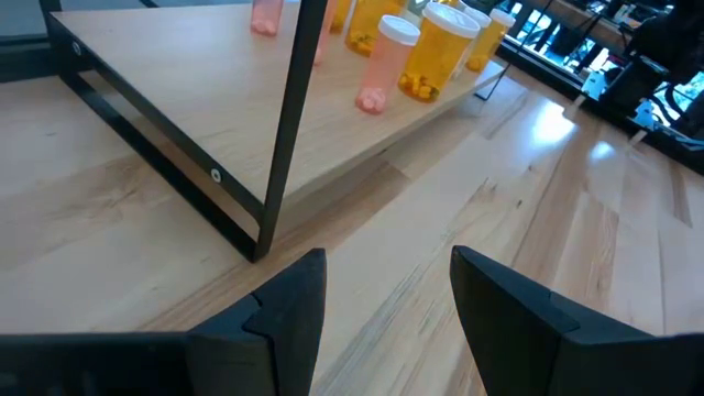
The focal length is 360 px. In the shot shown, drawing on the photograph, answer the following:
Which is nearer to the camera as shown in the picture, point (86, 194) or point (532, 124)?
point (86, 194)

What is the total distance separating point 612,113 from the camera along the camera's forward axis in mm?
579

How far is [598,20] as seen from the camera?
1573 millimetres

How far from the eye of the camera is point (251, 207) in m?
0.175

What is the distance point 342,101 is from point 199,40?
111mm

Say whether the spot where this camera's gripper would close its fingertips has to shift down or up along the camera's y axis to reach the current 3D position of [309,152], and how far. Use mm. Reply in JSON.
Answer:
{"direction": "up", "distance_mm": 48}

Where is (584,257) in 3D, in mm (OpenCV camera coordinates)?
(196, 48, 303)

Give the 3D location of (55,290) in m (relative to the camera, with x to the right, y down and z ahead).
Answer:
(-0.133, 0.039, 0.156)

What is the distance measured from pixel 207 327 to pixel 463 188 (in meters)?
0.285

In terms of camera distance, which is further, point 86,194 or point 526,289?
point 86,194

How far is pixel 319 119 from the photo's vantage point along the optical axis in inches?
9.20

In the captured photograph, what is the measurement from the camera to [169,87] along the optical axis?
206 mm

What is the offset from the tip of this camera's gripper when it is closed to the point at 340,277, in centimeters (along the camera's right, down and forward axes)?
(-1.9, 2.6, 10.0)

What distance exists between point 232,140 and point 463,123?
0.292 m

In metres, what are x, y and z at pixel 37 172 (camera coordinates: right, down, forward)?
(-0.172, -0.016, 0.191)

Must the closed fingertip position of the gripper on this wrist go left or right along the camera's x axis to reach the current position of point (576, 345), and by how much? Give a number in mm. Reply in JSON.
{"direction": "right", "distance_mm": 24}

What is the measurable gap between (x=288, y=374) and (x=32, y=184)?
201 millimetres

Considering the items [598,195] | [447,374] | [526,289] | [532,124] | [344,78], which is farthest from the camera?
[532,124]

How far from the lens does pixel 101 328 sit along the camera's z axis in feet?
0.498

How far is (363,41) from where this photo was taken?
0.318 m

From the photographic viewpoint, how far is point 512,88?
547mm

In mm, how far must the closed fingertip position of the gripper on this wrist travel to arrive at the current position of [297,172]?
98

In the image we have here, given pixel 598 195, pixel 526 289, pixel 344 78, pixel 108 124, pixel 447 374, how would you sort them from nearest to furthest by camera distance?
pixel 526 289 < pixel 447 374 < pixel 108 124 < pixel 344 78 < pixel 598 195

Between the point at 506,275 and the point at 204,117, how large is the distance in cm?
17.8

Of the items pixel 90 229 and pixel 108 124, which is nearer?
pixel 90 229

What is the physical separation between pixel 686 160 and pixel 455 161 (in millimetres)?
476

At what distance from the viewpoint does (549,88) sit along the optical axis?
2.006 ft
